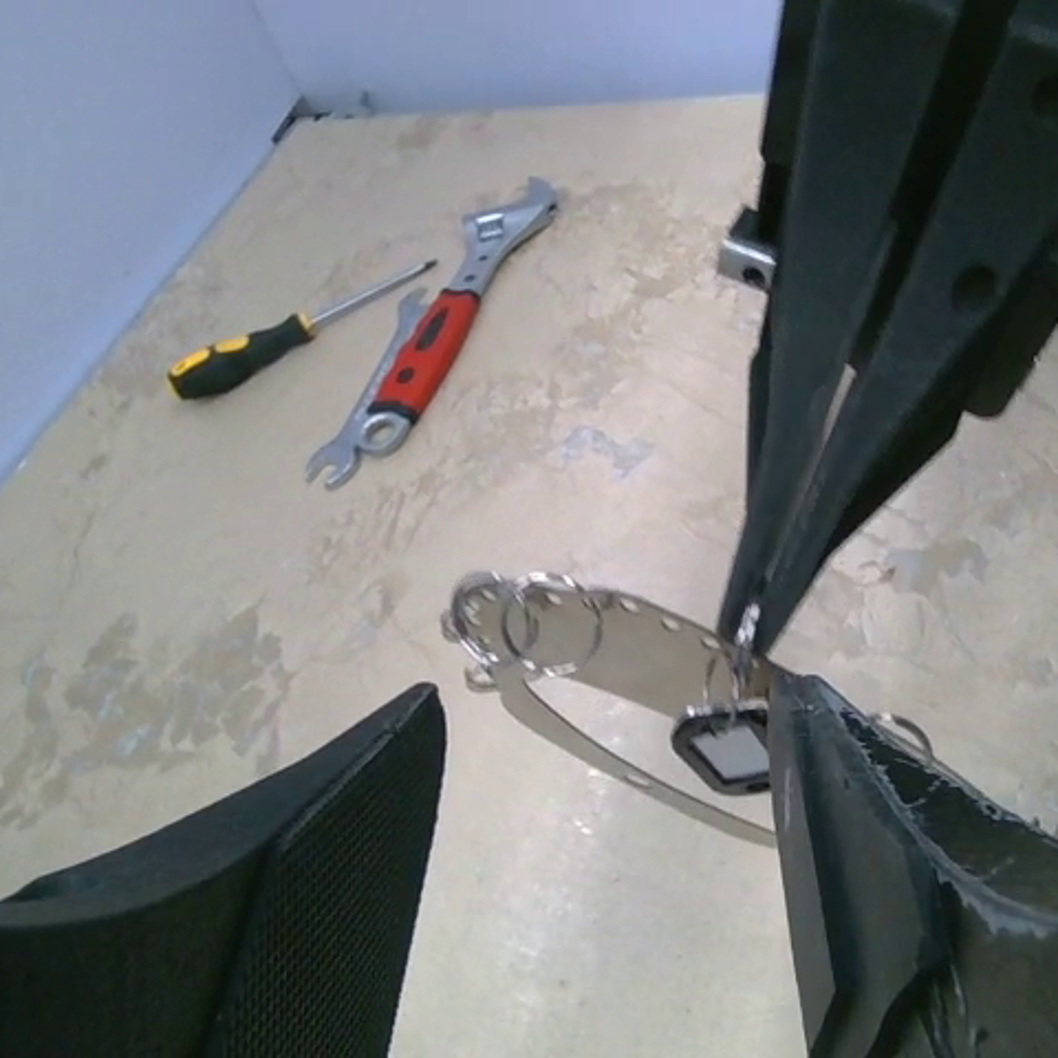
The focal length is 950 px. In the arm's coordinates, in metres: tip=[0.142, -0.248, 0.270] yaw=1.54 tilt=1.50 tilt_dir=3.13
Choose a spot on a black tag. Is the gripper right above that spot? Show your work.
Black tag: pixel (730, 752)
Where the gripper would land: (819, 1018)
Offset right in the image ≈ 0.005 m (measured in the arm's xy plane; from this camera angle, the point appears left of the landing spot)
Offset up in the image ≈ 0.018 m
Image right, in the arm's axes = (cos(yaw), sin(yaw)) = (cos(1.54), sin(1.54)) = (0.031, 1.000)
Image up, in the arm's axes = (-sin(yaw), cos(yaw)) = (-1.000, 0.031)
Move = offset right × image right + offset up × image up = 0.005 × (0.031, 1.000) + 0.018 × (-1.000, 0.031) = (-0.018, 0.006) m
New position = tip + move = (0.142, -0.248) + (-0.018, 0.006) = (0.124, -0.242) m
Length of the move = √((-0.018)² + 0.006²) = 0.019 m
Lined up (within 0.02 m)? 0.019 < 0.02, so yes
